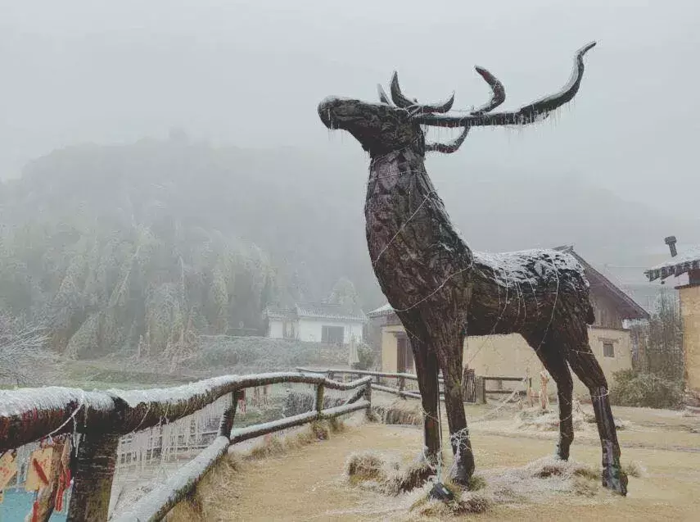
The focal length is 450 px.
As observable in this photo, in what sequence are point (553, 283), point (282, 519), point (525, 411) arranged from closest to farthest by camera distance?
1. point (282, 519)
2. point (553, 283)
3. point (525, 411)

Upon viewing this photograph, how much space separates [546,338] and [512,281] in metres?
0.79

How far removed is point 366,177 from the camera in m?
3.21

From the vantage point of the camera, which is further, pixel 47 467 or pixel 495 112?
pixel 495 112

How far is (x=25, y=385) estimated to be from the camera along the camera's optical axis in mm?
10586

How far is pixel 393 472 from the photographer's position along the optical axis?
3.27 m

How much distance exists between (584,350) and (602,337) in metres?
14.2

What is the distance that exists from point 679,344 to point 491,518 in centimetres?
1991

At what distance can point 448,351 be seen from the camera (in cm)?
286

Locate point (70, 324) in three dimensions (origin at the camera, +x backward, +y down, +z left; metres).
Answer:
(-26.64, 3.77, 16.46)

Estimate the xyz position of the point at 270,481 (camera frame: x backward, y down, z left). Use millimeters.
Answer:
(-3471, 1692, 610)

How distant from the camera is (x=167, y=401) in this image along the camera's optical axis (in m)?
1.83

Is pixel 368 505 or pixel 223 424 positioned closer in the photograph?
pixel 368 505

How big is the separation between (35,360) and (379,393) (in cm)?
1047

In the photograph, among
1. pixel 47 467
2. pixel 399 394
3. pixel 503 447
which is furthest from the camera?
pixel 399 394

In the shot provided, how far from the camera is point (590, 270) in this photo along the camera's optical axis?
1620 cm

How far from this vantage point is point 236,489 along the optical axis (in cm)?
313

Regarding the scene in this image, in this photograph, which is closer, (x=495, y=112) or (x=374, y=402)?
(x=495, y=112)

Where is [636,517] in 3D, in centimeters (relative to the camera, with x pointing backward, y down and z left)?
(-273, 155, -173)

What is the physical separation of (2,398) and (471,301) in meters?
2.65

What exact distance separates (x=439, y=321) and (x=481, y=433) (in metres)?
5.65

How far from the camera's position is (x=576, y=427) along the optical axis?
7723mm

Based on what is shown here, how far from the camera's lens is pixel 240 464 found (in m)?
3.74
